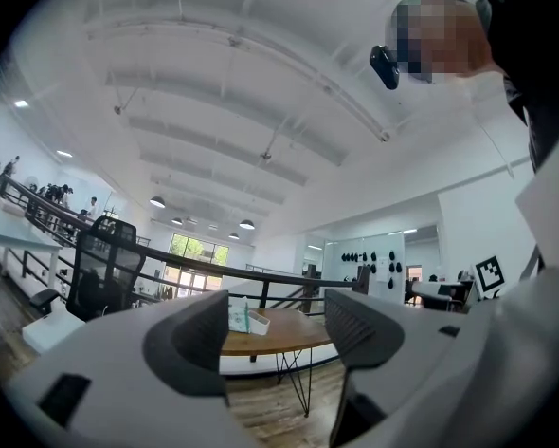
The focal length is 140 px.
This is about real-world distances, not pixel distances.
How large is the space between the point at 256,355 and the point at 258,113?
325.6 centimetres

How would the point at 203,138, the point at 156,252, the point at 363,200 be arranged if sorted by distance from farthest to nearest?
the point at 203,138, the point at 363,200, the point at 156,252

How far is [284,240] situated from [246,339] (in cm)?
465.7

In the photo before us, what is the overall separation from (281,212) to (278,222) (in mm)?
432

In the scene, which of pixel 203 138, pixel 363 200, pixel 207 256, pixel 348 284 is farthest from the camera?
pixel 207 256

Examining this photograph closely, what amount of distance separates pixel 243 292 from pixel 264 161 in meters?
3.366

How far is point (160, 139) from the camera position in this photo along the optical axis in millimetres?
3050

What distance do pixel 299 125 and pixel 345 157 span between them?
132.3 cm

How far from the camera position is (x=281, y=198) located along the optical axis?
569.9 cm

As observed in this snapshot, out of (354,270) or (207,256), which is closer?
(354,270)

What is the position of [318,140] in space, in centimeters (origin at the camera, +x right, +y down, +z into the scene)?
(85.8, -180.4, 279.2)

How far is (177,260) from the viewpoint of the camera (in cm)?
101.8

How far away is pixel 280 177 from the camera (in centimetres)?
423.3

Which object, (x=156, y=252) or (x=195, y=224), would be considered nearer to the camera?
(x=156, y=252)

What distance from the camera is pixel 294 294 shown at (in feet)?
9.803

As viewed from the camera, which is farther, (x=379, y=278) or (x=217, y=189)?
(x=217, y=189)

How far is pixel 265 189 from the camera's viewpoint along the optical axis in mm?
5264

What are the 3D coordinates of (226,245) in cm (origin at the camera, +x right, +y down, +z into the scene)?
(-258.9, 105.7, 675.9)

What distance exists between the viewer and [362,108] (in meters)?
1.685

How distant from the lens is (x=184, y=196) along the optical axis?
5.912 meters

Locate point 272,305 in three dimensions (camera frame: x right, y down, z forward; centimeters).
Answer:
(-14.6, 170.4, 276.6)

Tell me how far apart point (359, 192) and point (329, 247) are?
3136 millimetres

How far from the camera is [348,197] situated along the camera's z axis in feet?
9.141
